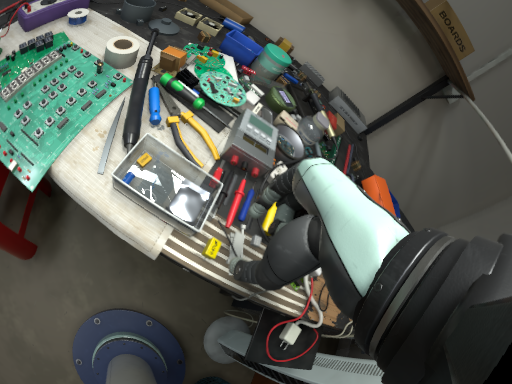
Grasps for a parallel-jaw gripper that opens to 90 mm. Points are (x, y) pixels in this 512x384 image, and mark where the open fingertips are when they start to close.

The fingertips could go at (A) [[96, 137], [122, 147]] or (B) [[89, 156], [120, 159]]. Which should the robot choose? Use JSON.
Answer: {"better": "A", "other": "slips"}

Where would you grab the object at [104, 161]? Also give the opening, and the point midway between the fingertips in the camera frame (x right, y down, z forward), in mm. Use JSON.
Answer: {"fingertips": [[103, 129], [122, 133]], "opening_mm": 29, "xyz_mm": [-191, -81, 228]}

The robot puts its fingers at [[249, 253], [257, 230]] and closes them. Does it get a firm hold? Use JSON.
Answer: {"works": false, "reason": "blocked"}

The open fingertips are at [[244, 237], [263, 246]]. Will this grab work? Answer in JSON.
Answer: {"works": true}

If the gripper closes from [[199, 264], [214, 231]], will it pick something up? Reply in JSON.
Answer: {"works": true}

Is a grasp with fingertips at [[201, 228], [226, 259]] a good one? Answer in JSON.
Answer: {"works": false, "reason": "blocked"}

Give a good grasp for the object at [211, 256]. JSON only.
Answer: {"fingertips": [[201, 265], [216, 233]]}

